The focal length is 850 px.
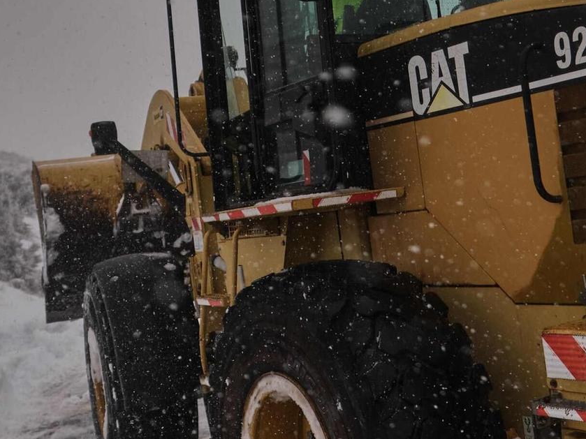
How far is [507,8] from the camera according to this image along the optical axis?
270cm

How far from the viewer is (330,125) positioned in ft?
10.6

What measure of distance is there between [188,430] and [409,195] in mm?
2319

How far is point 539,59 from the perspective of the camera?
2.62 m

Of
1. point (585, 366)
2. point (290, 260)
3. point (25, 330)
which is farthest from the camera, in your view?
point (25, 330)

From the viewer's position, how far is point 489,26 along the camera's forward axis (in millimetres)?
2754

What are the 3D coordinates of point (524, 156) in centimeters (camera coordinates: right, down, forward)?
(75, -20, 270)

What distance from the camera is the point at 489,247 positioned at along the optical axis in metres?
2.87

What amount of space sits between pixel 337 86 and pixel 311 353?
1037 mm

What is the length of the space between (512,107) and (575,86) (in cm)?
25

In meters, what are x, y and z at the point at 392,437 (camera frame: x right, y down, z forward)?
(0.30, 0.65, 2.59)

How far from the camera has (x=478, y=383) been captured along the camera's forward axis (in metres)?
2.72

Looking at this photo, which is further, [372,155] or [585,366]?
[372,155]

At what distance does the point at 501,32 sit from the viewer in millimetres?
2723

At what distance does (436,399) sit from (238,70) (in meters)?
2.08

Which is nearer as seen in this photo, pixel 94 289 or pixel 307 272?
pixel 307 272

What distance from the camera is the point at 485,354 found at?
301cm

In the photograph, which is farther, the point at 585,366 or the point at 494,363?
the point at 494,363

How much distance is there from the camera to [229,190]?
4398 mm

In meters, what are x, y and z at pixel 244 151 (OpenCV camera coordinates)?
(-0.23, -0.33, 4.15)

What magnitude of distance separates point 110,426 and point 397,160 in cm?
257

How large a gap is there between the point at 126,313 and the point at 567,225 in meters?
2.84

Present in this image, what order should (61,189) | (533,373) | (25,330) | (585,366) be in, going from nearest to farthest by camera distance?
(585,366), (533,373), (61,189), (25,330)
